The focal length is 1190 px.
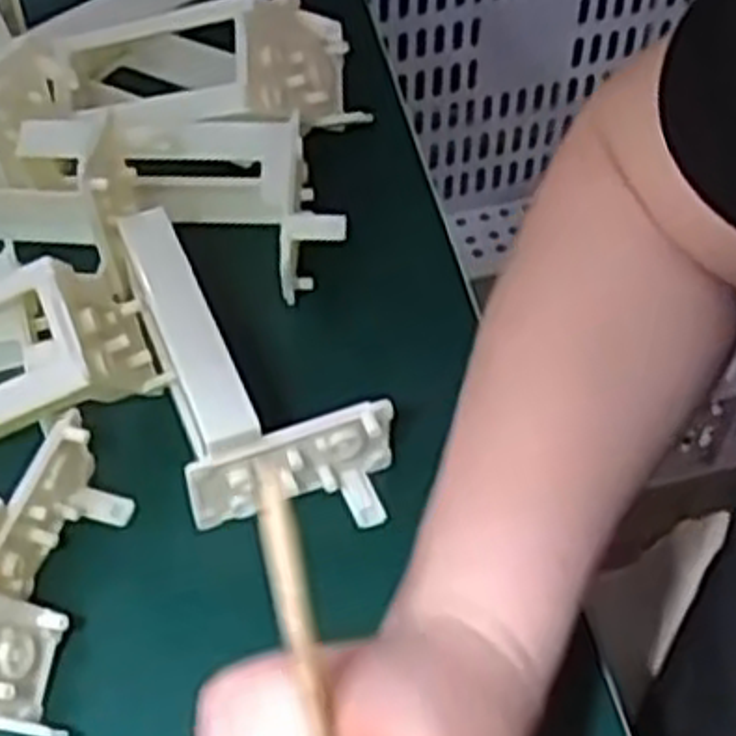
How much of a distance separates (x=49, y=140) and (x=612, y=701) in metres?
0.316

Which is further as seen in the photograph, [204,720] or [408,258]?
[408,258]

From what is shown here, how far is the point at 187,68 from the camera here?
601mm

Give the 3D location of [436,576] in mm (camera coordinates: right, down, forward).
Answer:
(20, 60, 349)

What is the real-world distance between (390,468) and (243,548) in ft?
0.210

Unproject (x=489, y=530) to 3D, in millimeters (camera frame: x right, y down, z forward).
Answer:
(36, 48, 358)

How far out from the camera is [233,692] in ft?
0.963

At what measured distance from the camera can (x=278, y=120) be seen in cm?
51.4

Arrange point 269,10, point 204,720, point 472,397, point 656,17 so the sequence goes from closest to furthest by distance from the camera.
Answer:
point 204,720
point 472,397
point 269,10
point 656,17

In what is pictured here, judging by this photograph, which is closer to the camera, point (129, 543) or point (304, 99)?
point (129, 543)

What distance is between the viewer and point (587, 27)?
1049 millimetres

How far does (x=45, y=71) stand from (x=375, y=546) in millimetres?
257

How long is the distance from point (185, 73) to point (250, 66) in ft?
0.377

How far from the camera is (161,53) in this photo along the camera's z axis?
59.7 cm

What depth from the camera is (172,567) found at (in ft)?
1.440

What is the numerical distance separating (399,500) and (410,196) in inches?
9.80

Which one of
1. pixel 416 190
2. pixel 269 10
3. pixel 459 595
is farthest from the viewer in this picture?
pixel 416 190

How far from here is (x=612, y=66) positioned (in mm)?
1078

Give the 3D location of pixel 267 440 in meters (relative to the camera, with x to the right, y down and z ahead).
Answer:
(-0.036, 0.026, 0.421)

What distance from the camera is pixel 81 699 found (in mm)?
404

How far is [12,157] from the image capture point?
1.709 feet

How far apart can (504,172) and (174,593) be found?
0.779 metres
